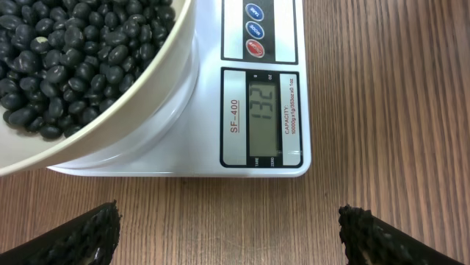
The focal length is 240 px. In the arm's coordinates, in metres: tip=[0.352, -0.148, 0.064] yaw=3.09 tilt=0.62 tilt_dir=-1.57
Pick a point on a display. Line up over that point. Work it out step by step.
Display: at (264, 118)
Going straight down, the gripper lands at: (237, 197)
Offset right in the picture: about 0.018 m
Offset up in the picture: about 0.054 m
Picture right, in the arm's axes = (cos(yaw), sin(yaw)) = (cos(3.09), sin(3.09)) = (-0.999, 0.052)
Picture up, in the arm's axes = (-sin(yaw), cos(yaw)) = (-0.052, -0.999)
Move = offset right * picture right + offset up * picture up = 0.018 * (-0.999, 0.052) + 0.054 * (-0.052, -0.999) = (-0.021, -0.053) m
New position = tip + move = (0.352, -0.148) + (-0.021, -0.053) = (0.331, -0.201) m
Length of the move = sqrt((-0.021)^2 + (-0.053)^2) = 0.057 m
Already lined up (within 0.02 m)? 0.057 >= 0.02, so no
